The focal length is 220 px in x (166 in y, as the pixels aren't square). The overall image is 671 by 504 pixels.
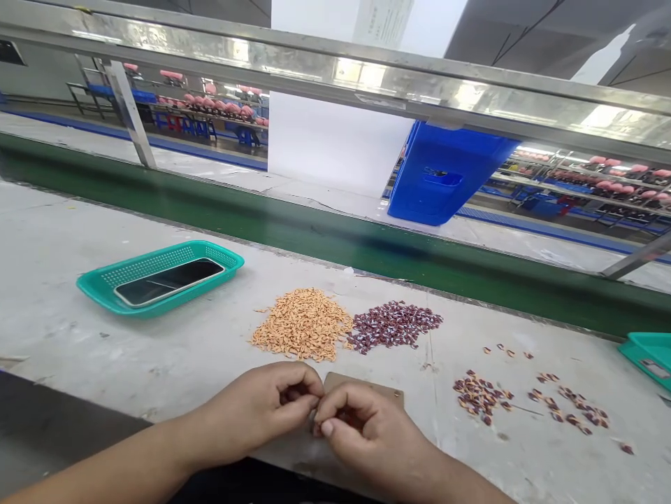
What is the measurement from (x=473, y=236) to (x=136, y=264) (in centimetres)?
112.4

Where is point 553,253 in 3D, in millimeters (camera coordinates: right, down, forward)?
(988, 9, 984)

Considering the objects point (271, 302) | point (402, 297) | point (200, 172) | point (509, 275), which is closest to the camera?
point (271, 302)

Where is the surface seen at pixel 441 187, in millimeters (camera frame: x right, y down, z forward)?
(418, -335, 866)

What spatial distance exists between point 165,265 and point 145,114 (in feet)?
20.532

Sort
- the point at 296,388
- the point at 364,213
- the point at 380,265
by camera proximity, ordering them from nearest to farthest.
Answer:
the point at 296,388 < the point at 380,265 < the point at 364,213

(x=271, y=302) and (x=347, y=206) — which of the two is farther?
(x=347, y=206)

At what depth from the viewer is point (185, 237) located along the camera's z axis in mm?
569

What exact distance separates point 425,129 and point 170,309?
949 mm

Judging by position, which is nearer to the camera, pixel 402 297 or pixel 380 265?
pixel 402 297

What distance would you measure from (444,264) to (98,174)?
1.226 m

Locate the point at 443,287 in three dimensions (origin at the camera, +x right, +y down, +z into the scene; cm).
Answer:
(28.5, 12.3, 57.7)

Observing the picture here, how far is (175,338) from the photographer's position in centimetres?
34.6

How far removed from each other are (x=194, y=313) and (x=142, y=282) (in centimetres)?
80.4

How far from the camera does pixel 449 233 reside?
3.110ft

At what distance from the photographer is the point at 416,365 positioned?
0.370 m

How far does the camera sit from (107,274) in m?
0.387

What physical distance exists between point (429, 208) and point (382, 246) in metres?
0.387

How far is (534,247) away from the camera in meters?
1.014

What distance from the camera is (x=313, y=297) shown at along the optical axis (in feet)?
1.437

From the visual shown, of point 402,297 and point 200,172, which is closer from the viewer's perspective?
point 402,297

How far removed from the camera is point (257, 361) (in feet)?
1.084

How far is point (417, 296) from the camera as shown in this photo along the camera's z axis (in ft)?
1.712
